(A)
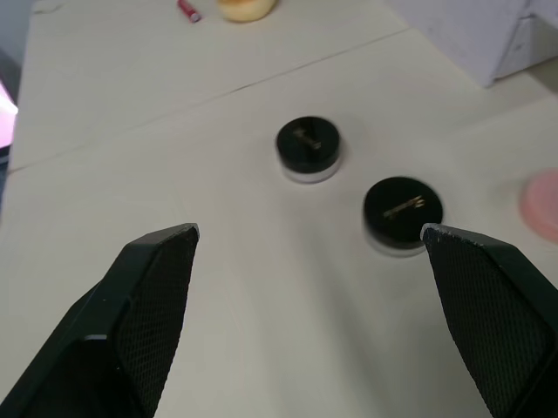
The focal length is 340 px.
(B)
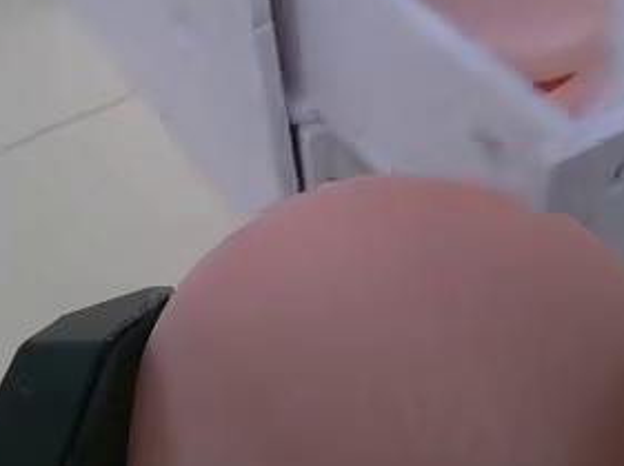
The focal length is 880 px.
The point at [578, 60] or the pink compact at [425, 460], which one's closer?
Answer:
pink compact at [425, 460]
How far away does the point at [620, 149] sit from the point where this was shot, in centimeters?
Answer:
13.7
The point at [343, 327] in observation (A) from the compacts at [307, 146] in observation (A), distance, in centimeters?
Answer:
13.7
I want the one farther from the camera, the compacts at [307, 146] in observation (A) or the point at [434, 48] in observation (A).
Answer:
point at [434, 48] in observation (A)
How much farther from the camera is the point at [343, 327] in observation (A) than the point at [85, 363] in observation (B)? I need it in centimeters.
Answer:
13.8
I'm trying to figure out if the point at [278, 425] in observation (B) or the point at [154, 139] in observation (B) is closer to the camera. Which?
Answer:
point at [278, 425] in observation (B)
